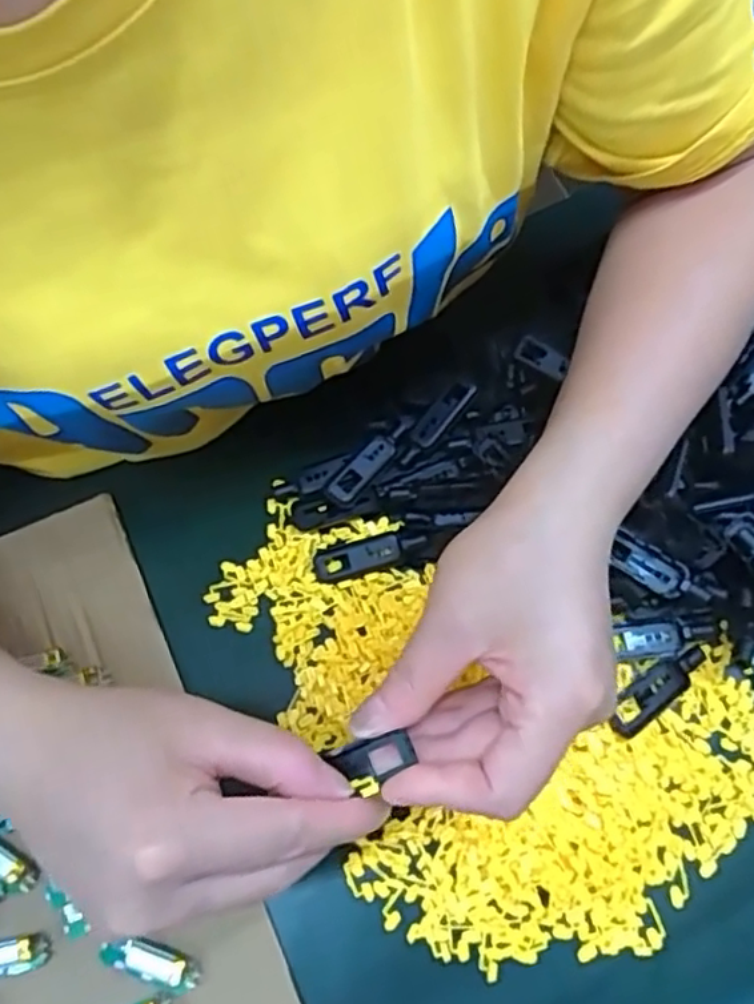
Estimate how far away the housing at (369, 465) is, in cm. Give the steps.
Edge pixels: (410, 417), (332, 500)
Actual size ~ 6.0 cm
Apparent size = sqrt((410 - 332)**2 + (500 - 417)**2) = 114 px
Focal length ~ 780 px
Depth = focal length * actual size / apparent size = 780 * 6.0 / 114 = 41.1 cm
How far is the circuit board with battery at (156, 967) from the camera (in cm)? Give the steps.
Edge pixels: (106, 943), (196, 986)
Actual size ~ 4.2 cm
Apparent size = sqrt((196 - 106)**2 + (986 - 943)**2) = 100 px
Depth = focal length * actual size / apparent size = 780 * 4.2 / 100 = 32.8 cm
